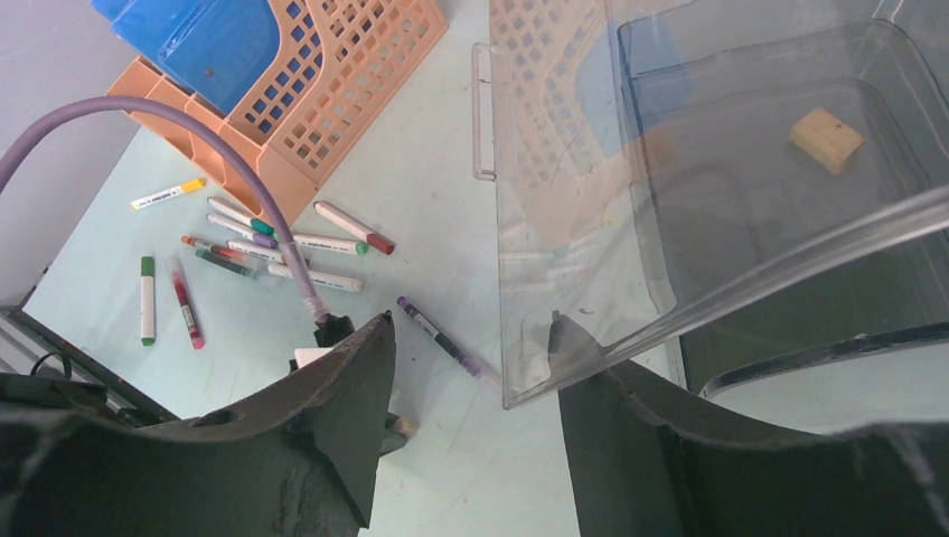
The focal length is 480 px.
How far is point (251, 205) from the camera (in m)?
0.55
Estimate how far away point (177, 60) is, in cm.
47.4
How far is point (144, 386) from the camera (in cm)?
54.8
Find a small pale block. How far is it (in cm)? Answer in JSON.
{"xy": [825, 137], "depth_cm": 28.4}
